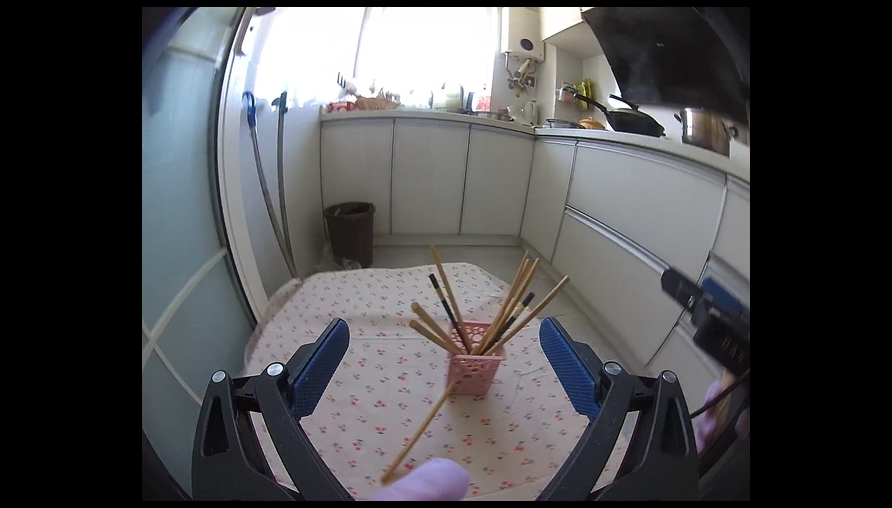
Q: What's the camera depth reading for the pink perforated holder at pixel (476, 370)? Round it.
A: Depth: 0.29 m.
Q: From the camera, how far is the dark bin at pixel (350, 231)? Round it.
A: 0.98 m, roughly.
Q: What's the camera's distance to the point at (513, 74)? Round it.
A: That's 1.40 m.
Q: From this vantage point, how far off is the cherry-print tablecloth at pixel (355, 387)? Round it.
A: I'd say 0.31 m.
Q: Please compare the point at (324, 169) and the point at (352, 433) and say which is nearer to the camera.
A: That would be the point at (352, 433).
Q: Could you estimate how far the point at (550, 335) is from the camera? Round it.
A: Roughly 0.10 m.
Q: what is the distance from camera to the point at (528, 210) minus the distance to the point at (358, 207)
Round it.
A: The point at (528, 210) is 0.19 m farther back.
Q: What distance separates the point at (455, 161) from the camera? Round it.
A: 1.20 m or so.
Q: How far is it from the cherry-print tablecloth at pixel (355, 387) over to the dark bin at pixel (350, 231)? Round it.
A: It's about 0.80 m.
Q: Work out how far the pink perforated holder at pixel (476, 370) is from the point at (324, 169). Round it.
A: That's roughly 1.22 m.
